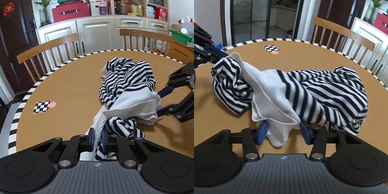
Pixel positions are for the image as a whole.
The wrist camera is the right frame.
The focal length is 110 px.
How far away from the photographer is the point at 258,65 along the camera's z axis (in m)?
0.32

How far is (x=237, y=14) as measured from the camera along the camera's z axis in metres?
1.18

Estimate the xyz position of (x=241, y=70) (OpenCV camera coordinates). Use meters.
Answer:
(-0.081, -0.044, 0.169)

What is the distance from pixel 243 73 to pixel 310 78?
134 millimetres

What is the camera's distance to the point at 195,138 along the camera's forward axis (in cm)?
14.1

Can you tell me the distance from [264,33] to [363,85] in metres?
1.98

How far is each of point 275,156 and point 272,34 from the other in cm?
289.1

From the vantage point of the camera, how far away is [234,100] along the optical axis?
0.18 metres

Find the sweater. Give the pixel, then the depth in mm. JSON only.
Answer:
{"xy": [325, 92], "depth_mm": 191}

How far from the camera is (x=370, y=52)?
0.84m

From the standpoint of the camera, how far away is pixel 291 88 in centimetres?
16.7

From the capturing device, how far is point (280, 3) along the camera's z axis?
2.44 metres

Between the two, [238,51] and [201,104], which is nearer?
[201,104]

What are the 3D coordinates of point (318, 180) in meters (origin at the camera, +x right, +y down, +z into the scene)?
(0.012, 0.036, 0.037)

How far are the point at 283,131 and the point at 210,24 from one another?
1.62 meters

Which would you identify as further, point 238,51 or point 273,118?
point 238,51

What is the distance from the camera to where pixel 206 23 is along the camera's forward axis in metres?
0.86

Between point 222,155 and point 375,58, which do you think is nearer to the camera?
point 222,155
